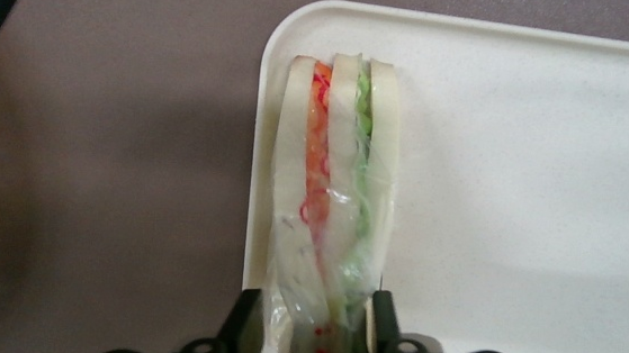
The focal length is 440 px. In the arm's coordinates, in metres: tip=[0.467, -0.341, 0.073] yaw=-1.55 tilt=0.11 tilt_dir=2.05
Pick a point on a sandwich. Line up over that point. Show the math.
Sandwich: at (331, 178)
Going straight down, the gripper lands at: (318, 311)
Gap right in the picture ≈ 0.004 m
Gap up in the picture ≈ 0.050 m
Picture right, in the arm's axes = (cos(yaw), sin(yaw)) = (cos(-1.55), sin(-1.55)) = (0.021, -1.000)
Picture up, in the arm's axes = (-sin(yaw), cos(yaw)) = (1.000, 0.021)
Move = gap right · picture right + gap up · picture up = 0.004 · (0.021, -1.000) + 0.050 · (1.000, 0.021) = (0.050, -0.003) m
New position = tip + move = (0.467, -0.341) + (0.050, -0.003) = (0.517, -0.344) m
Length of the move = √(0.050² + (-0.003)²) = 0.050 m
Lined up already (within 0.02 m)? 0.050 ≥ 0.02, so no
